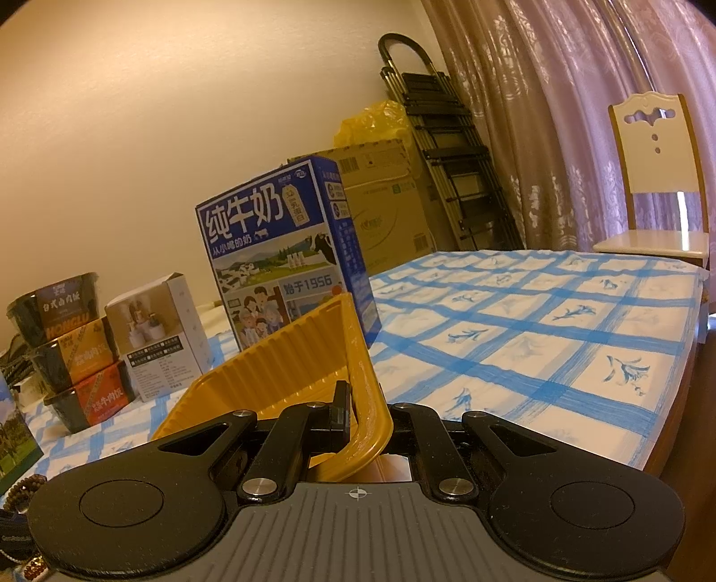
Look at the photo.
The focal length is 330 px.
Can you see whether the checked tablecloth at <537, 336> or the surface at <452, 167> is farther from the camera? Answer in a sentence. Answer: Comparing the checked tablecloth at <537, 336> with the surface at <452, 167>, the object at greater depth is the surface at <452, 167>.
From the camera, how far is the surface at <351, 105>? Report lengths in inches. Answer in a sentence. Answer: The distance from the camera to the surface at <351, 105> is 56.1 inches.
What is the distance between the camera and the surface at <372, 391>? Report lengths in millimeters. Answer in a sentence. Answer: From the viewpoint of this photo, the surface at <372, 391> is 114 millimeters away.
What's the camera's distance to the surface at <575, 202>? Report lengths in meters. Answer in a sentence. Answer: Relative to the camera, the surface at <575, 202> sits at a depth of 1.234 meters.
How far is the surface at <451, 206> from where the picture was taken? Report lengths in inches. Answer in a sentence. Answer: The range from the camera to the surface at <451, 206> is 59.2 inches.
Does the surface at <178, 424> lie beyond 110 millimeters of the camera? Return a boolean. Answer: true
